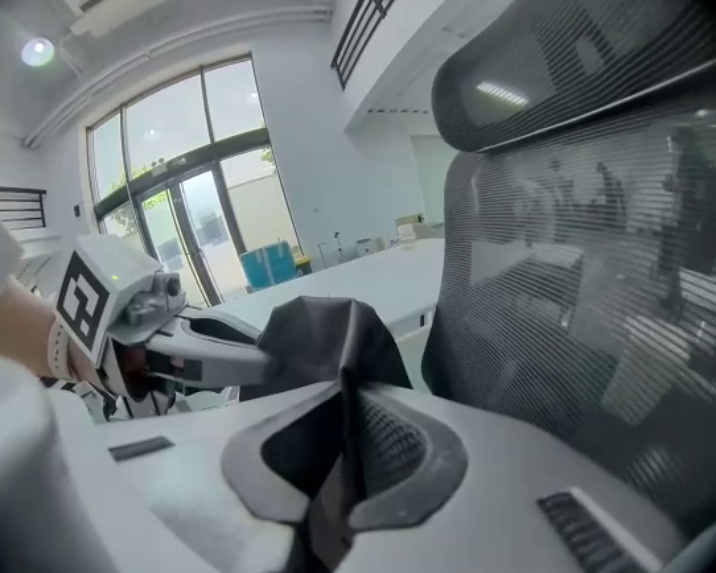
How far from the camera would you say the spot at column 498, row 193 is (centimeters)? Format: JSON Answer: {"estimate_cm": 20}
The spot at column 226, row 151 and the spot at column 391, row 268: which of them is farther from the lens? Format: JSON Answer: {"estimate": "spot at column 226, row 151"}
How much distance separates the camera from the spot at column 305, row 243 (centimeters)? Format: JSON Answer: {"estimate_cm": 300}
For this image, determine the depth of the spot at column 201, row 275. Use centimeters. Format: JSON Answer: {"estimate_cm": 273}
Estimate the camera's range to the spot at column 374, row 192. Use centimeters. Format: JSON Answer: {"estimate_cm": 306}
